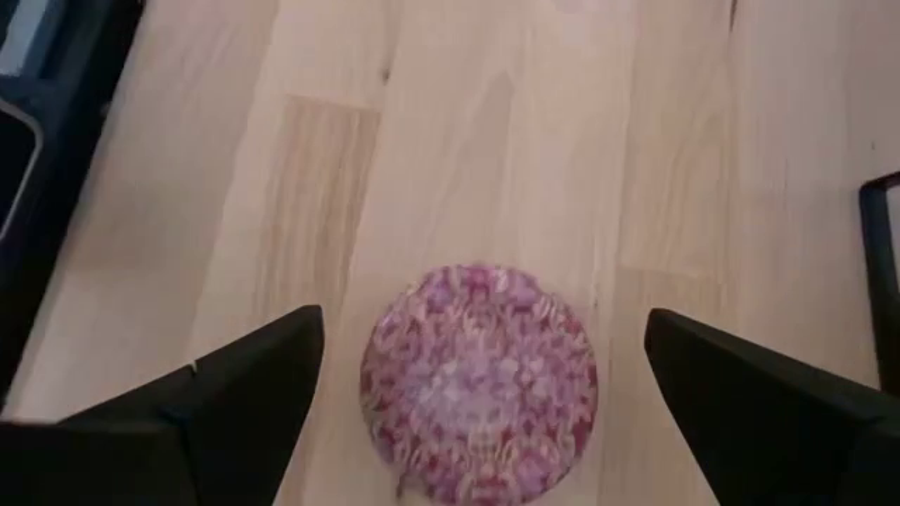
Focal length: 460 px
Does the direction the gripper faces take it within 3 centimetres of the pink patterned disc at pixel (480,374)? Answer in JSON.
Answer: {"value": true}
